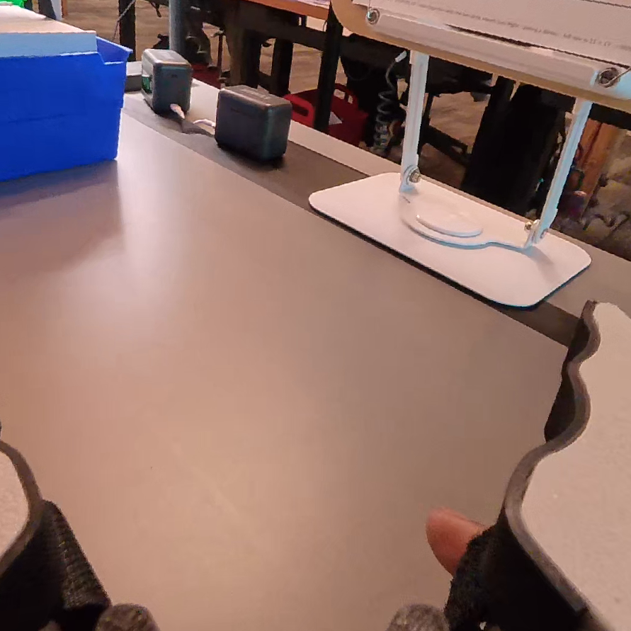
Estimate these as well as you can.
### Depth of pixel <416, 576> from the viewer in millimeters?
239

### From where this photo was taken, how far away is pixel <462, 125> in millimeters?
3764

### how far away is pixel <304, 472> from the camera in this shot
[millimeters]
273

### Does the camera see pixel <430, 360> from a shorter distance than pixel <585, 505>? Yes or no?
no

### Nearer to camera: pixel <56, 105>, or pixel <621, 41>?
pixel <621, 41>

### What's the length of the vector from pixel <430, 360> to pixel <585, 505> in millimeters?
294

